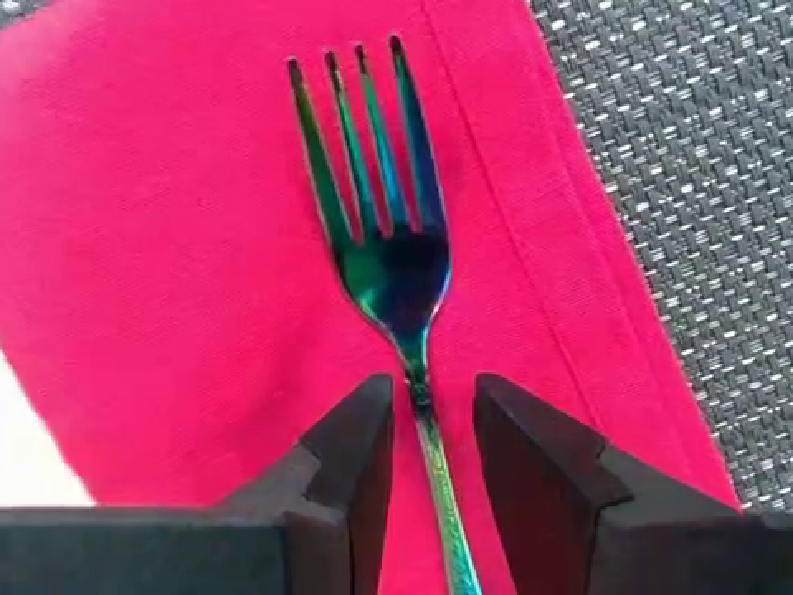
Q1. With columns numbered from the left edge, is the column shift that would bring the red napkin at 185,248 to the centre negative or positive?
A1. positive

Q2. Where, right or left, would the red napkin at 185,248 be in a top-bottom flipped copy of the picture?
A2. left

